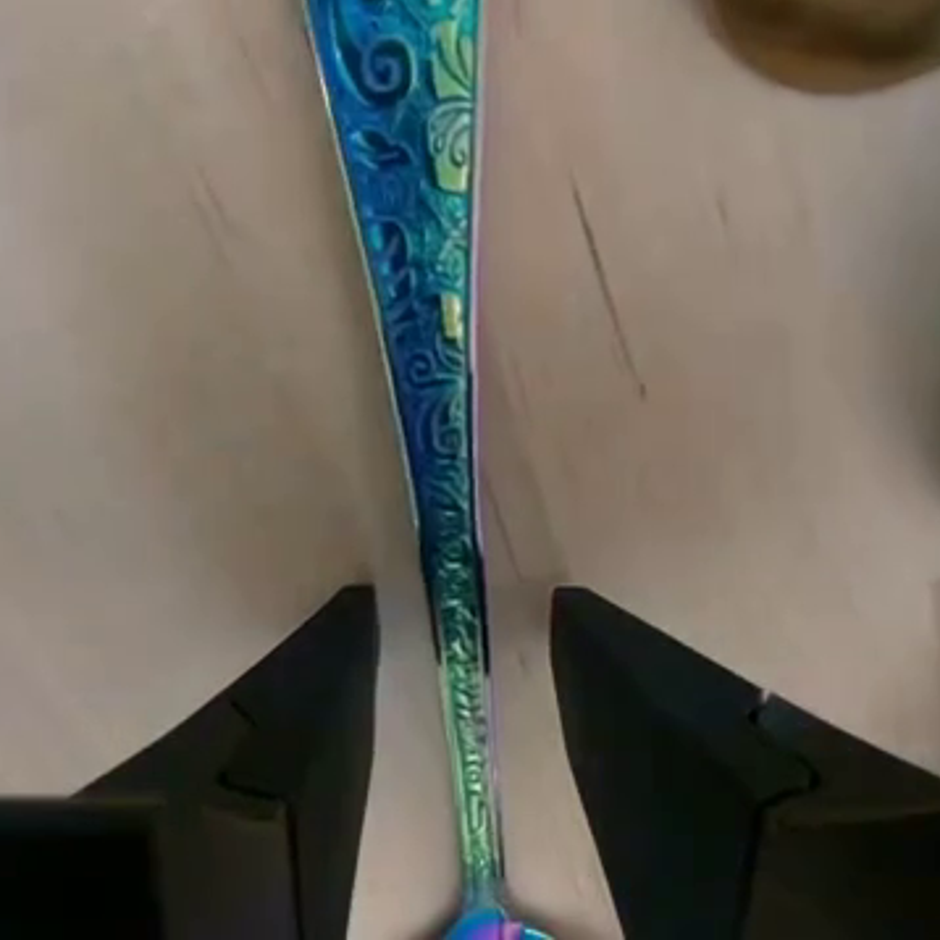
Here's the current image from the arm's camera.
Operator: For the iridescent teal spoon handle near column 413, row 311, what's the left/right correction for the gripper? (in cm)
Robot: 0.9 centimeters to the left
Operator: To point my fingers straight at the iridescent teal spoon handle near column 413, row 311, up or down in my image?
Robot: up
